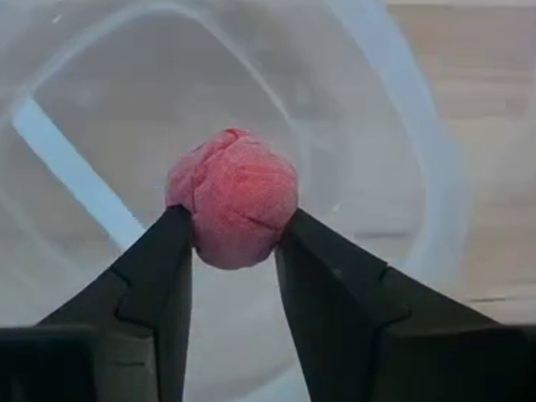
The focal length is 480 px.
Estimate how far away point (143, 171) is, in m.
0.18
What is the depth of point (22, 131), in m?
0.17
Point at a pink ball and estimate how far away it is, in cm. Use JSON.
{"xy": [229, 178], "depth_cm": 9.5}
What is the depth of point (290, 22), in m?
0.17
